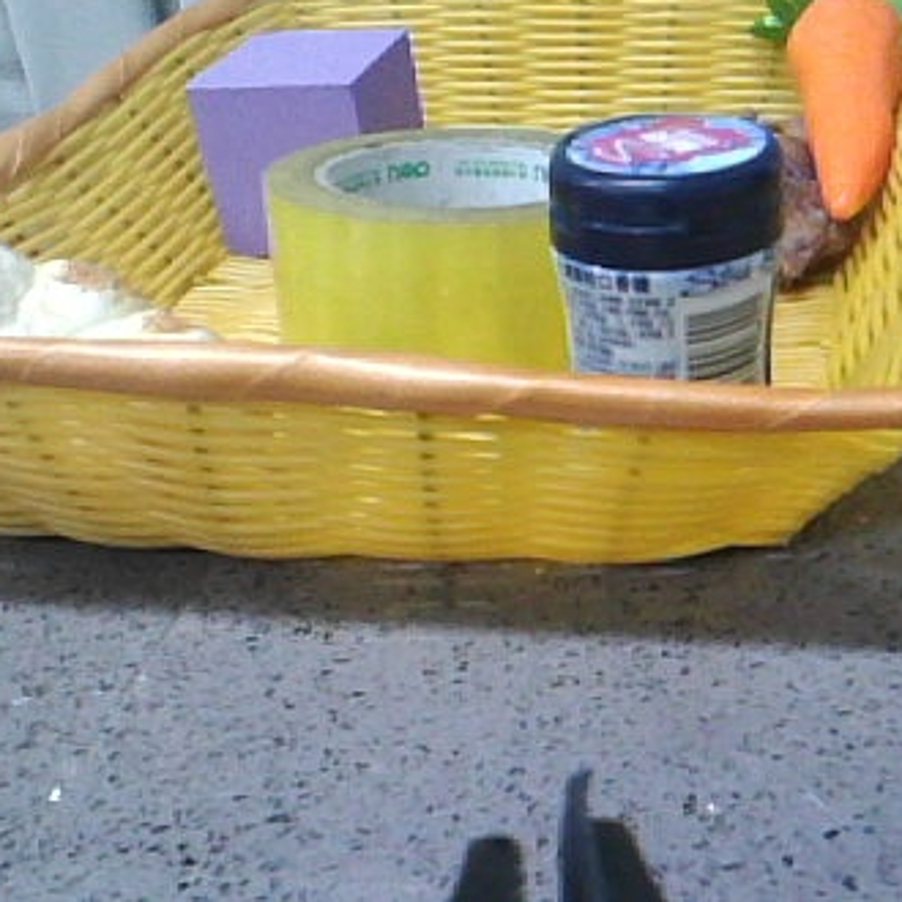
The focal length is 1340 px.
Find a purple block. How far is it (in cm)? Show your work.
Location: (304, 121)
Endpoints: (204, 158), (420, 109)
Size in the image = sqrt((420 - 204)**2 + (158 - 109)**2) = 221 px
Actual size ~ 8.0 cm
Distance = focal length * actual size / size in the image = 1340 * 8.0 / 221 = 48.5 cm
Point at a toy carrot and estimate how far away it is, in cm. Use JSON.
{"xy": [851, 83], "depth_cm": 42.8}
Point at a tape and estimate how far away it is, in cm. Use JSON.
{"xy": [414, 250], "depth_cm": 32.9}
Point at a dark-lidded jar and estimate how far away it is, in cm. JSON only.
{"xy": [665, 247], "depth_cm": 26.2}
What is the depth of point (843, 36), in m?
0.451
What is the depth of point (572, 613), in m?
0.284
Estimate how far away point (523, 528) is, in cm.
28.1
